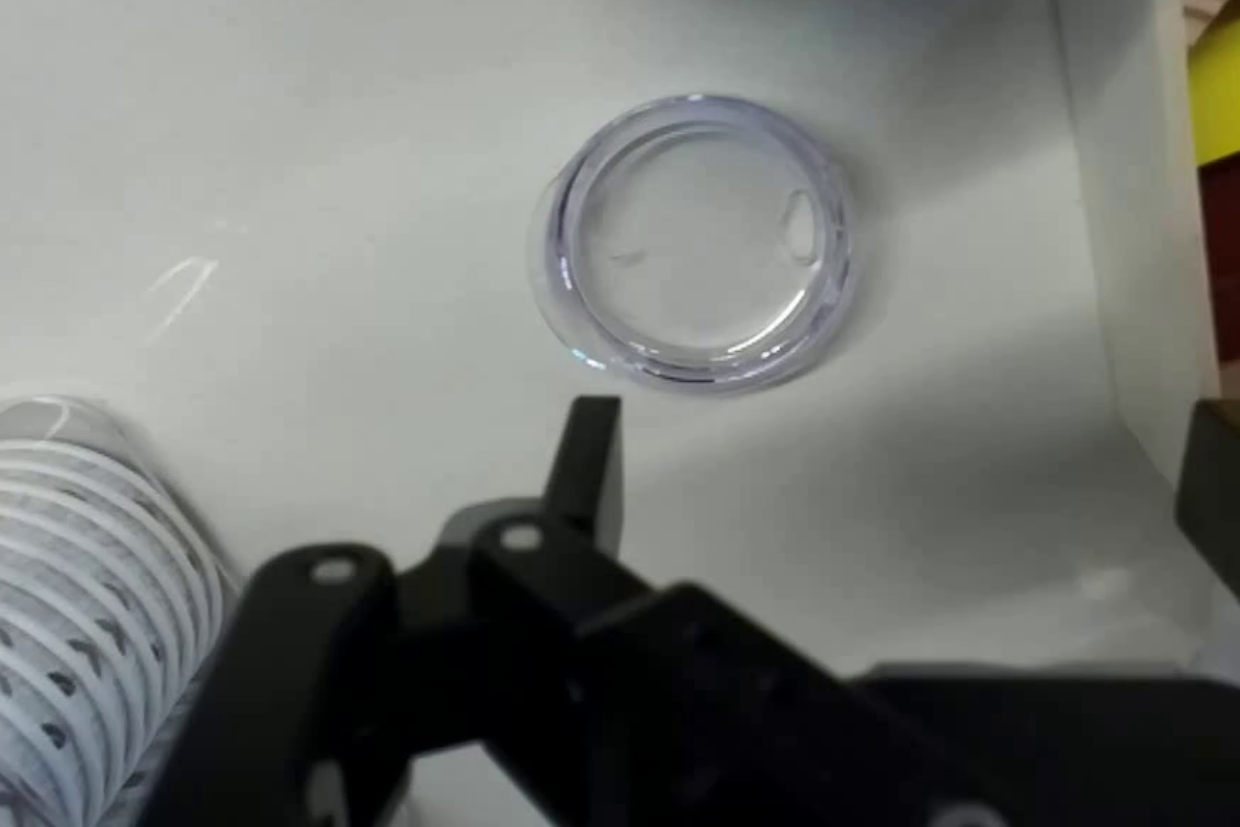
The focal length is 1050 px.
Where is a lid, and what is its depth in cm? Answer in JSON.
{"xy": [690, 251], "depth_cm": 27.0}
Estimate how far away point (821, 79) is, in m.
0.25
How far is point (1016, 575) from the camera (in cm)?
31.7
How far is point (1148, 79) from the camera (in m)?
0.20
